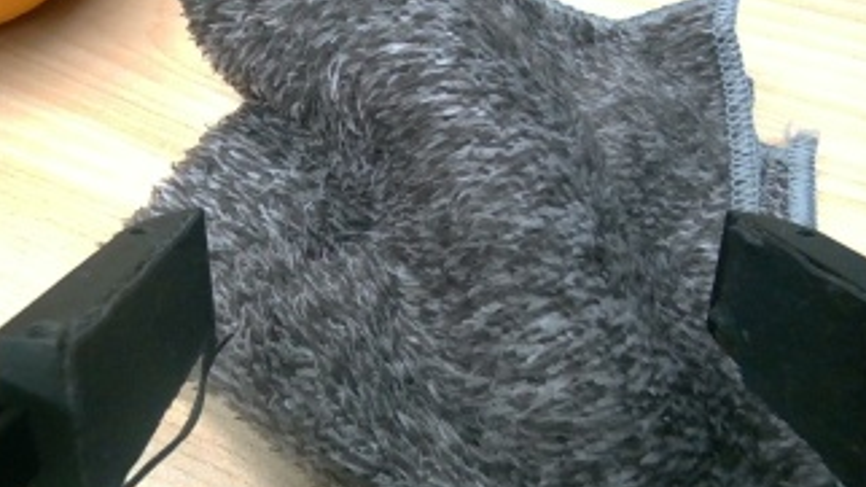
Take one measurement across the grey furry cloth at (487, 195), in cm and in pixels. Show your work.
Actual size ≈ 15.2 cm
Opposite edges: (154, 195), (810, 195)
Size in the image = 810 − 154 = 656 px
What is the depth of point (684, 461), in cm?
8.4
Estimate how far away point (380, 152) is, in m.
0.110
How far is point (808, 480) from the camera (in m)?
0.084
